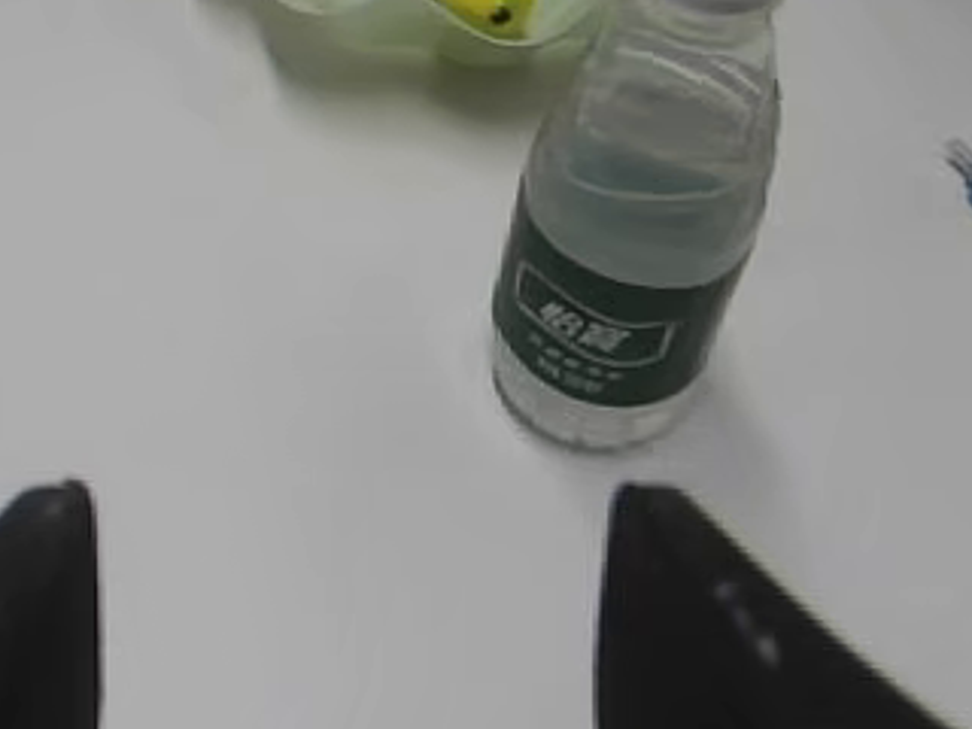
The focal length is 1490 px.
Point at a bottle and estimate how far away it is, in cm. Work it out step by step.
Position in the image: (639, 208)
Endpoints: (548, 120), (764, 192)
Size in pixels = √((764 - 548)² + (192 - 120)²) = 228 px
True size ≈ 5.2 cm
Distance = focal length × true size / size in pixels = 1490 × 5.2 / 228 = 34.0 cm
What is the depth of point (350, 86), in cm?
51.6
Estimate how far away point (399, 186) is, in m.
0.48
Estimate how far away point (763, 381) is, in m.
0.44
